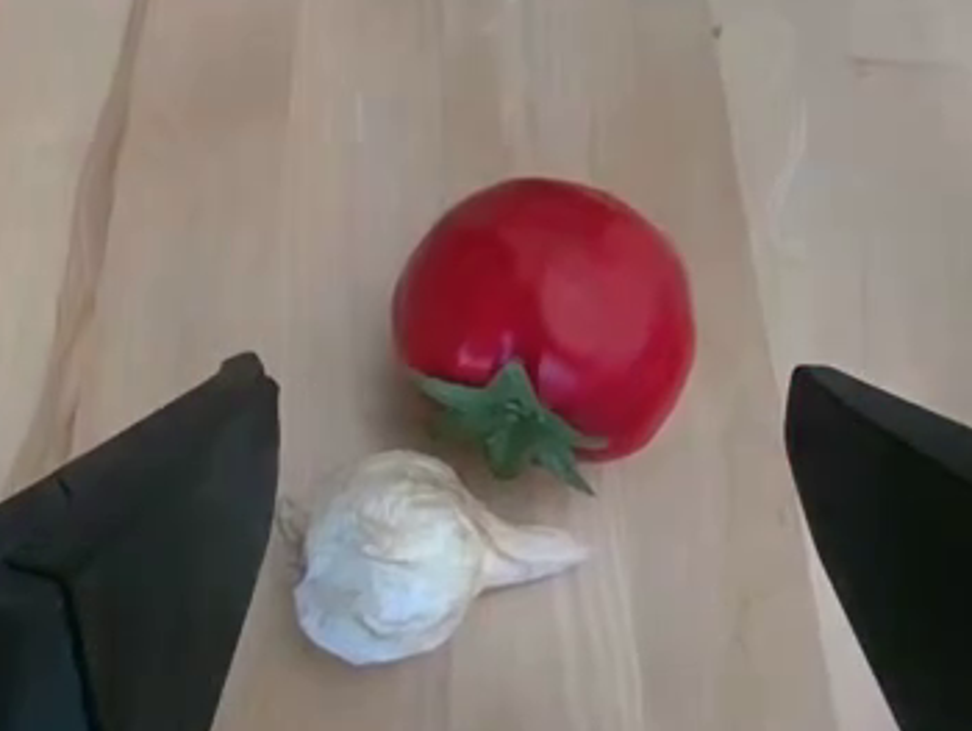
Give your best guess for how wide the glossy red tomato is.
7 centimeters.
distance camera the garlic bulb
18 centimeters.
